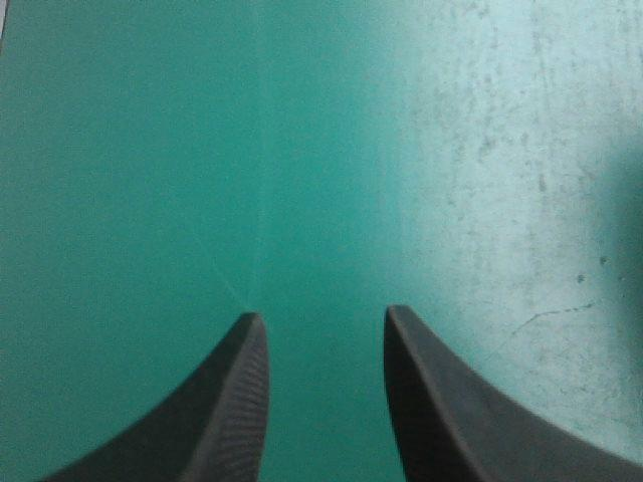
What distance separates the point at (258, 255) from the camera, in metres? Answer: It's about 0.277 m away.
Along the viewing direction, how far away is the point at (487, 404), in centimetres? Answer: Somewhere near 7.6 cm.
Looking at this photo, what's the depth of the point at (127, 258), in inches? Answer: The depth is 11.6 in.
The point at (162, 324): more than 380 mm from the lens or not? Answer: no
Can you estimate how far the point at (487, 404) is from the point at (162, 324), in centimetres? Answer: Best guess: 23.6 cm.
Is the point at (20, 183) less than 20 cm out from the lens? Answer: no
